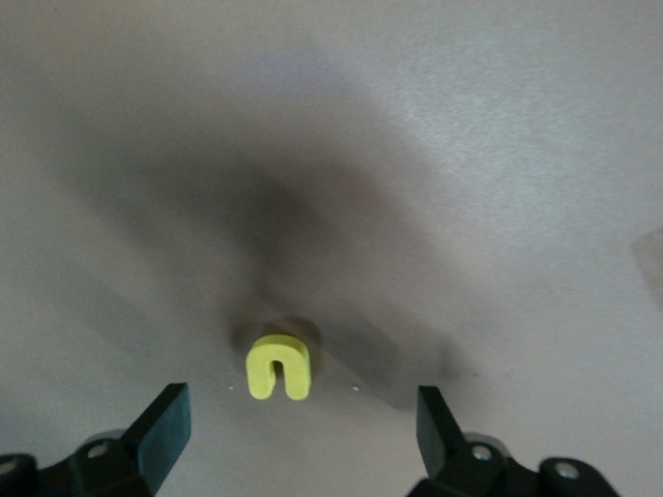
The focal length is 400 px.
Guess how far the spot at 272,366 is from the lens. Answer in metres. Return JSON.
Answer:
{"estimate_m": 0.161}
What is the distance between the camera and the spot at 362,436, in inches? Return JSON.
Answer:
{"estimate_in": 6.6}
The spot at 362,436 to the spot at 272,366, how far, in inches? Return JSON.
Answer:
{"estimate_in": 1.9}
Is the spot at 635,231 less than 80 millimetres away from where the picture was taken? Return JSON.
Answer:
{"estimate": false}
